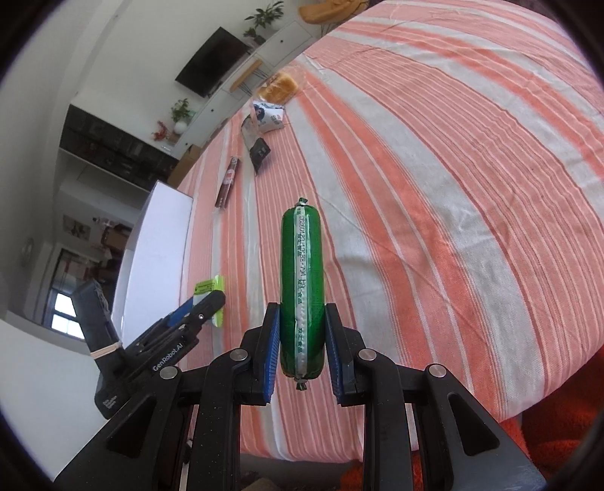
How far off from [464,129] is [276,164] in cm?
22.9

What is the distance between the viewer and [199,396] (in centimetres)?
6.2

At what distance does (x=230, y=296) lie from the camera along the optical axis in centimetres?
26.2

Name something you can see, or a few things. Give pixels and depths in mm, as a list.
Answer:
- glossy green plastic-wrapped sausage stick (302, 287): 110 mm

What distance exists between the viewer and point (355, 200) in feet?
0.61

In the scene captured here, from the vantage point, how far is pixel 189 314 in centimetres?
19.6

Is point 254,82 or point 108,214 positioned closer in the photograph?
point 254,82

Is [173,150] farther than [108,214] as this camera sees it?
No

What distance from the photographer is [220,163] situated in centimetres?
46.2

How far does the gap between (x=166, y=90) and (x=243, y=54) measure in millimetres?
1073

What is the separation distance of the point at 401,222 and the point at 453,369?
103mm

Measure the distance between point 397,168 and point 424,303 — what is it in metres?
0.11

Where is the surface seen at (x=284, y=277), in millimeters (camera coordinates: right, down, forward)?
(-7, 14, 116)

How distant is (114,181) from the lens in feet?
11.03

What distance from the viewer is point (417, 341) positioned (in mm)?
118

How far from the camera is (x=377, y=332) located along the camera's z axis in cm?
13.7

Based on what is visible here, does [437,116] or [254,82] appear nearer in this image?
[437,116]

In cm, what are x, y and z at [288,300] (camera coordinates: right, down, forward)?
(-0.5, 2.4, 11.0)
